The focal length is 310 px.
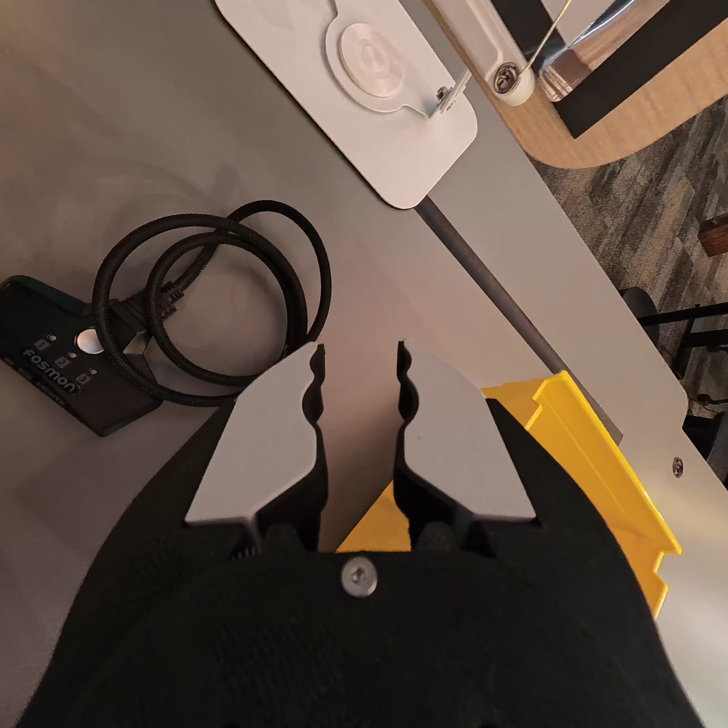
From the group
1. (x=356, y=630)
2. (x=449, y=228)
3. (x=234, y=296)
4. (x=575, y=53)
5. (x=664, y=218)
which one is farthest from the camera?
(x=664, y=218)

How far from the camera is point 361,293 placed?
269 millimetres

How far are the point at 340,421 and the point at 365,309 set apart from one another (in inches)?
3.92

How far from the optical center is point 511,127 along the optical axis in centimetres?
17.9

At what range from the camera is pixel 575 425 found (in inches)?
9.49

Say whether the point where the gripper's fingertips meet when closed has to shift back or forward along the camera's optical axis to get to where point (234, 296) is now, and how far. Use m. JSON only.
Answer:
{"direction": "forward", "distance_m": 0.082}

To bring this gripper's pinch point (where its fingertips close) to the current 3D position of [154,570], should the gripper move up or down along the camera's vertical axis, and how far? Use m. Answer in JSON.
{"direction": "down", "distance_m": 0.044}

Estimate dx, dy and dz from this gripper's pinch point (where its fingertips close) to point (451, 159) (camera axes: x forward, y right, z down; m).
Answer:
(0.168, 0.091, -0.203)

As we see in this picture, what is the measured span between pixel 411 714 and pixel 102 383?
214mm

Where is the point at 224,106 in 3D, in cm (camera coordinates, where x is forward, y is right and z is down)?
(23.1, -10.5, -19.5)

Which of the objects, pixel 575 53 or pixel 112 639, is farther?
pixel 575 53

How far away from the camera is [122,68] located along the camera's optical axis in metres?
0.206

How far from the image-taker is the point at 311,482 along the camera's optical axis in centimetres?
7.1

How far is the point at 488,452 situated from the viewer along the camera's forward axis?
7.7cm

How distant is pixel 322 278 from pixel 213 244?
82 millimetres

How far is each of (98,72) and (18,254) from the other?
0.132 metres

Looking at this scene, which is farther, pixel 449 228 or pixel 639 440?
pixel 639 440

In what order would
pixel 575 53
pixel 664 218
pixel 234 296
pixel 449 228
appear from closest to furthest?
pixel 575 53 < pixel 234 296 < pixel 449 228 < pixel 664 218

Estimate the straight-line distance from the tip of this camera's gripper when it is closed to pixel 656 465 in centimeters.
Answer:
54.1

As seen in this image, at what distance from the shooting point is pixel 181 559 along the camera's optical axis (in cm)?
5.6

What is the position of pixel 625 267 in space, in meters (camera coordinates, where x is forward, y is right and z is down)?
(1.702, 1.459, -0.540)

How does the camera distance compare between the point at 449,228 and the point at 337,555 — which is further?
the point at 449,228

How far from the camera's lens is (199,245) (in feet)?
0.652

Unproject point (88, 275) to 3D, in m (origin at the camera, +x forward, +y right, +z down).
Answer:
(0.193, -0.174, -0.056)

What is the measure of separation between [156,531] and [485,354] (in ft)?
1.035

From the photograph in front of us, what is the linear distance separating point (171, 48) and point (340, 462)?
0.331m

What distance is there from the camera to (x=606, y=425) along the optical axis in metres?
0.399
